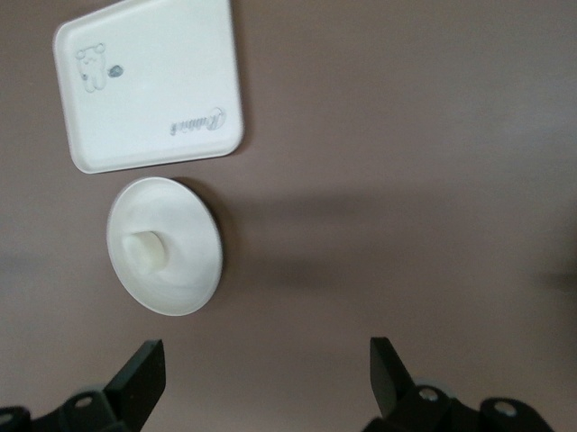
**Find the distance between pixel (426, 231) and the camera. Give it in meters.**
roughly 0.370 m

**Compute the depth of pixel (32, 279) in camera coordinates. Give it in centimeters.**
roughly 65.0 cm

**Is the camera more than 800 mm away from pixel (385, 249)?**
no

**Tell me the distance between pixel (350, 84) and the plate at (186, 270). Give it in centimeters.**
roughly 33.0 cm

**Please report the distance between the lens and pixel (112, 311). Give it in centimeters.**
roughly 58.0 cm

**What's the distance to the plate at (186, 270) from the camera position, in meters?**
roughly 0.498 m

